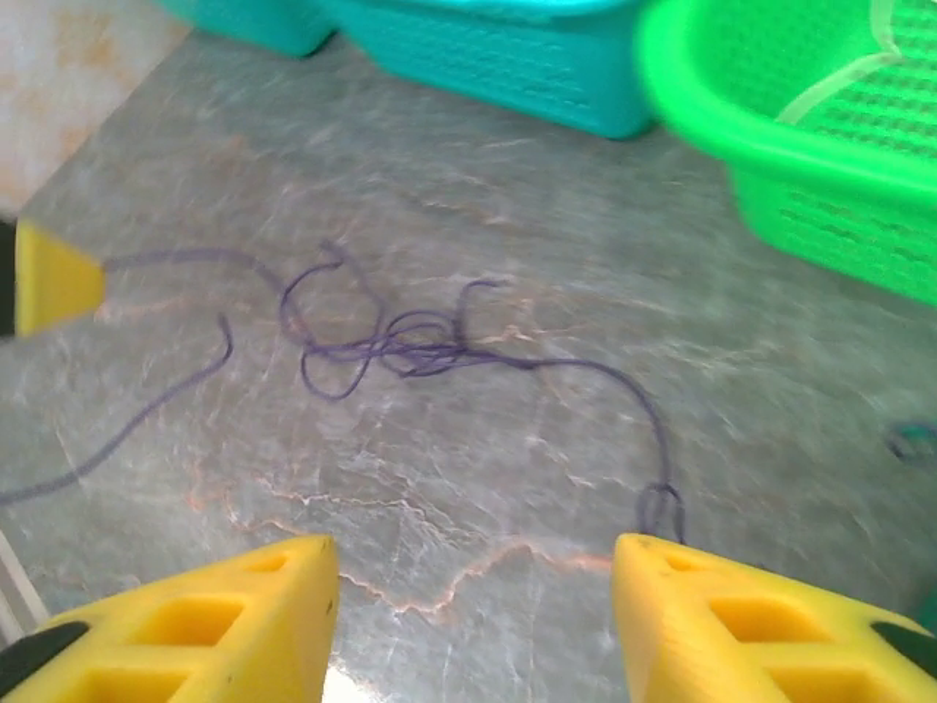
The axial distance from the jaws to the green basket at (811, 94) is 8 inches.
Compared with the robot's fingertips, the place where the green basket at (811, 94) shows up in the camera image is higher.
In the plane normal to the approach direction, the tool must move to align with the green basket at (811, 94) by 6 inches right and 2 inches up.
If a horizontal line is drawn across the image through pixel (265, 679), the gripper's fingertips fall above it.
